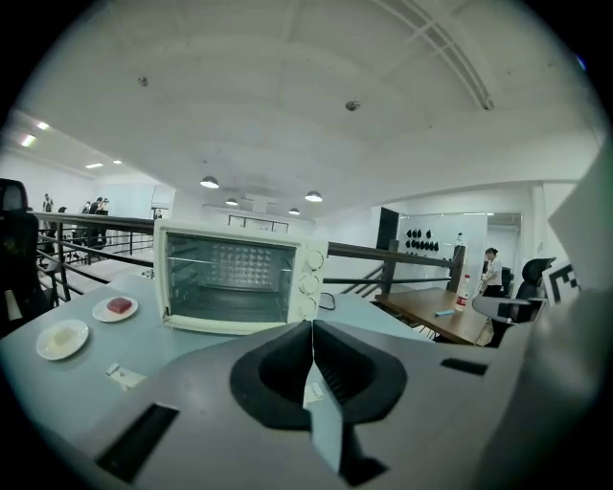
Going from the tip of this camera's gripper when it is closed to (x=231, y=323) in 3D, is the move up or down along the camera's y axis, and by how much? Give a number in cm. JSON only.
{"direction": "down", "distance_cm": 13.3}

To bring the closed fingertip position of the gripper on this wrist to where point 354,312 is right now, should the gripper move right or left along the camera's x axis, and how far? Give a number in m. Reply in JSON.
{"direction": "right", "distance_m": 0.177}

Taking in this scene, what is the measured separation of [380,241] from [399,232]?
2.969 ft

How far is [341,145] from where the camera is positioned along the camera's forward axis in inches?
118.37

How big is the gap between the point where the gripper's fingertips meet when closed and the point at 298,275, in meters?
0.24

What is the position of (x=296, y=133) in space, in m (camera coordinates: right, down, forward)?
(-0.300, -2.628, 2.754)

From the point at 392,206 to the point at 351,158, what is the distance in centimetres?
188.0

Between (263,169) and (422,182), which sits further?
(263,169)

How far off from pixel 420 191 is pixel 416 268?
2.45 meters

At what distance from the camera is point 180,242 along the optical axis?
30.1 cm

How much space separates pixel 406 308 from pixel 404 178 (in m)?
2.84

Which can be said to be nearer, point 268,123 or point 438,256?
point 268,123

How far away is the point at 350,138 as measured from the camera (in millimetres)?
2722

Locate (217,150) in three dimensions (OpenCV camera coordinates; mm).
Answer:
(-2489, -2684, 3090)

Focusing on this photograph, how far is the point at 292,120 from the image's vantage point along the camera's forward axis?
7.829 ft

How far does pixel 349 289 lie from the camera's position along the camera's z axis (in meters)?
2.65

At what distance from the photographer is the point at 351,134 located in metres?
2.62

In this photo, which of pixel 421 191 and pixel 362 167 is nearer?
pixel 421 191

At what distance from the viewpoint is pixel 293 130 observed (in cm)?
267.4

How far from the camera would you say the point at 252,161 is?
145.38 inches

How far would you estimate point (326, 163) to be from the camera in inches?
144.74

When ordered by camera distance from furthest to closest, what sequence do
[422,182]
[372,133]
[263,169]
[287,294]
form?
1. [263,169]
2. [372,133]
3. [422,182]
4. [287,294]

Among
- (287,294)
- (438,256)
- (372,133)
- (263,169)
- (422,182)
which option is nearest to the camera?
(287,294)

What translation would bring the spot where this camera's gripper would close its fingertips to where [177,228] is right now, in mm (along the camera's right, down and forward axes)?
(-292, -99, 137)

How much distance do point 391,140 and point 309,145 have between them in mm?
1913

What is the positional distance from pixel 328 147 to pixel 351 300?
12.114ft

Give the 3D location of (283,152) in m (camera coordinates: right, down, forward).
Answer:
(-0.679, -2.565, 3.381)
